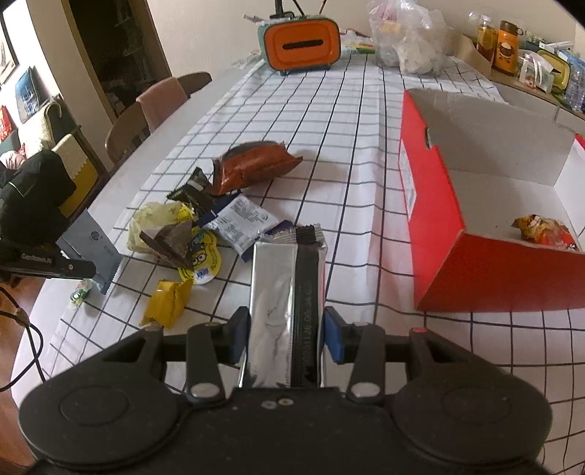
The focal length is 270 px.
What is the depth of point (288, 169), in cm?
31.0
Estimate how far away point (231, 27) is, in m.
0.803
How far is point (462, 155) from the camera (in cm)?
28.1
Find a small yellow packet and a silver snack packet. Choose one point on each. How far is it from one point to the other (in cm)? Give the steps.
Small yellow packet: pixel (167, 302), depth ~ 22.5 cm
Silver snack packet: pixel (287, 299), depth ~ 11.8 cm
Gap in the image plane ~ 11.1 cm
Depth gap = 22.5 - 11.8 = 10.7 cm
Total distance = sqrt(gap in the image plane**2 + depth gap**2) = sqrt(11.1**2 + 10.7**2) = 15.4 cm
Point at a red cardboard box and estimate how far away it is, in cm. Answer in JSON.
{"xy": [480, 164], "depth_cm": 28.1}
